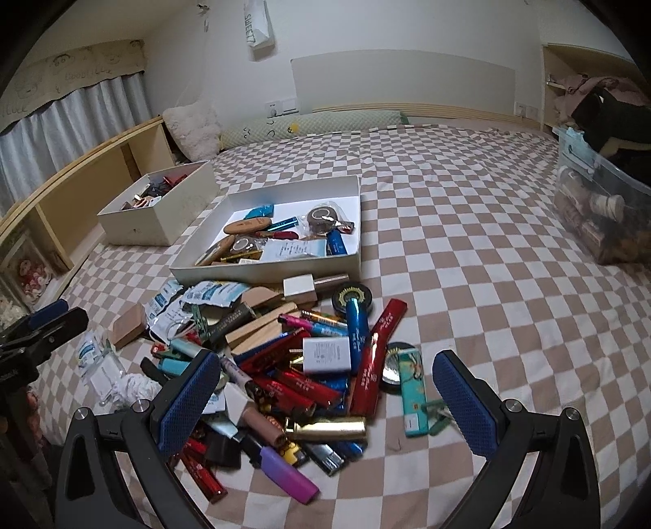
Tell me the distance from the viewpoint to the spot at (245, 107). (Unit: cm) 103.4 cm
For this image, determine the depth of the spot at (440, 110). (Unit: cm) 96.1 cm
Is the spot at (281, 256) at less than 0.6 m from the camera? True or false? true
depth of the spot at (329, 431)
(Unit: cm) 18.9 cm
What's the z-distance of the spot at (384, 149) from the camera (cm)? 74.7 cm
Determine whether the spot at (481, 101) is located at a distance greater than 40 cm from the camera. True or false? true
